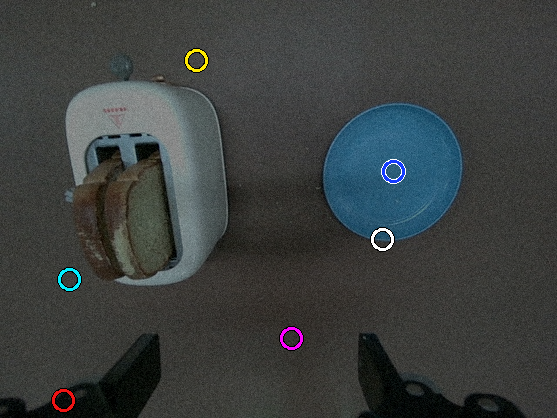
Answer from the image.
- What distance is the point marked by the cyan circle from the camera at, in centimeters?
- Roughly 56.0 centimetres.
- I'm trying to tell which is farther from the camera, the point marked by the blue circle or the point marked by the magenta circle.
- The point marked by the magenta circle.
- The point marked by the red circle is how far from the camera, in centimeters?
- 10.1 centimetres from the camera.
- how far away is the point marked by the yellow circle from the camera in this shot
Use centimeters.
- Roughly 46.4 centimetres.
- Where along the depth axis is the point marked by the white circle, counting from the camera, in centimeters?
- The camera is 50.9 centimetres from the point marked by the white circle.
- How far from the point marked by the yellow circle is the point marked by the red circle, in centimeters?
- About 45.4 centimetres, straight-line.
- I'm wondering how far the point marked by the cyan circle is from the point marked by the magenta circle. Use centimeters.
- I'd say 38.8 centimetres.
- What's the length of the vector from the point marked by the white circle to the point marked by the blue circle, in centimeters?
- Roughly 10.3 centimetres in a straight line.
